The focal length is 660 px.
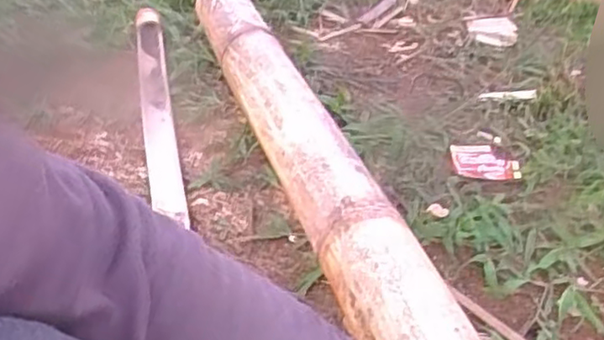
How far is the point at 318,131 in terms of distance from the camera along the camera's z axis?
28.42 inches

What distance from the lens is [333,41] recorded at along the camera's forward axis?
1.205m

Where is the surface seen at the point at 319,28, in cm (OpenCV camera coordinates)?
(3.3, -26.1, 121.6)

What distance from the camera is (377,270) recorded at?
0.544 meters

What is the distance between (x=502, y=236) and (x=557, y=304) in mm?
101

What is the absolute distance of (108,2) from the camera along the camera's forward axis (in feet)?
4.165

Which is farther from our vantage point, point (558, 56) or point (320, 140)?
point (558, 56)

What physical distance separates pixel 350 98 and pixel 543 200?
0.328 m

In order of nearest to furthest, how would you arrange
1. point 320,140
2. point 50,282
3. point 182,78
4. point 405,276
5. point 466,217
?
point 50,282 < point 405,276 < point 320,140 < point 466,217 < point 182,78

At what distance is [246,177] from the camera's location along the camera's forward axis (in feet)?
2.839

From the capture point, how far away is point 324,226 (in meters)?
0.610

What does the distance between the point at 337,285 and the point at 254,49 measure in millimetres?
426

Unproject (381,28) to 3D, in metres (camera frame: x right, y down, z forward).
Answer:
(0.153, -0.271, 1.263)

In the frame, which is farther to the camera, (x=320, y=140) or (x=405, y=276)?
(x=320, y=140)

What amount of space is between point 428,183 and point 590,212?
0.208m

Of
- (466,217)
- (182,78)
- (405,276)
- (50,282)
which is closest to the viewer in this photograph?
(50,282)

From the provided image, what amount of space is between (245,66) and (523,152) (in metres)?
0.413

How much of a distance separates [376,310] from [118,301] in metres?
0.289

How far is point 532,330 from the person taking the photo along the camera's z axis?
0.698m

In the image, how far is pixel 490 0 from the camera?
1393mm

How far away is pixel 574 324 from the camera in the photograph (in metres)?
0.710

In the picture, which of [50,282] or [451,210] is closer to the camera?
[50,282]

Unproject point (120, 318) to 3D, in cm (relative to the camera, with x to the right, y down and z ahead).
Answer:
(-7.3, 6.0, 26.5)
